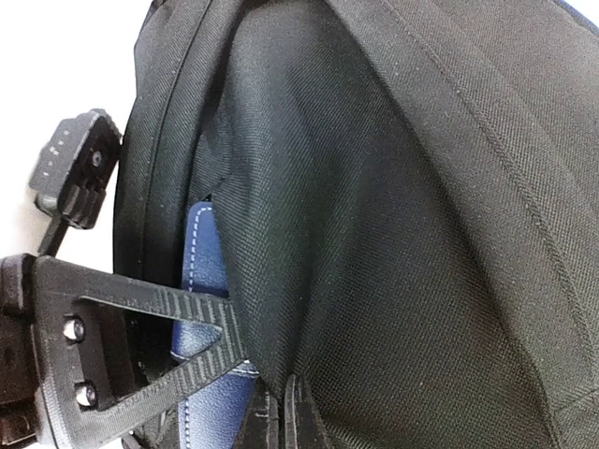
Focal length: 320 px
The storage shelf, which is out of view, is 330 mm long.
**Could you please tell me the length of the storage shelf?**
330 mm

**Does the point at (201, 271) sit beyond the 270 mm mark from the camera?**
Nope

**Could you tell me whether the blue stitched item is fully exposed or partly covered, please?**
It is partly covered by the black fabric and the gripper.

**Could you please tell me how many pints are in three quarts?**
Six pints

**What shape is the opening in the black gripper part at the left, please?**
Roughly triangular

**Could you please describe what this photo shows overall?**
A black fabric bag fills most of the view, with a blue stitched item partly tucked inside it. Black gripper parts reach in from the left and the bottom, and a black buckle-like piece sits near the left edge. The background at the upper left is a plain, bright white.

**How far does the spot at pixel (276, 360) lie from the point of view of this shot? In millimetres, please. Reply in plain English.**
Estimated at 99 mm.

